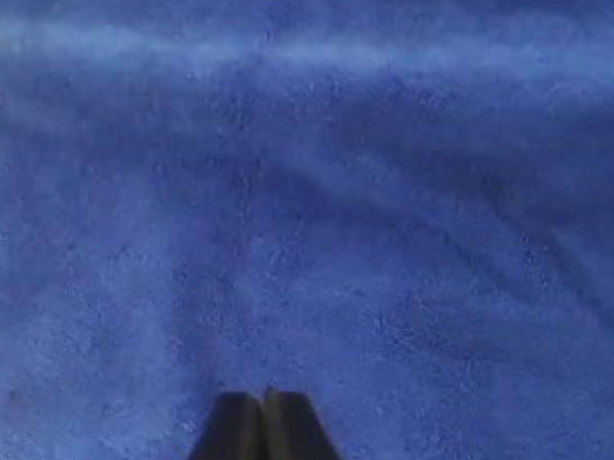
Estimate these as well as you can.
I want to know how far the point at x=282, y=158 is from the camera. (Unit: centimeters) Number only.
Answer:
18.6
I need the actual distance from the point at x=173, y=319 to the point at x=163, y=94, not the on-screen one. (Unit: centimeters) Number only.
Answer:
5.2
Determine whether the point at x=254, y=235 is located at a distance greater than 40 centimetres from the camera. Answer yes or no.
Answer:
no
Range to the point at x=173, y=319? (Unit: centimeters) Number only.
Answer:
18.5
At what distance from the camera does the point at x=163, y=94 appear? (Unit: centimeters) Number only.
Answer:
18.8
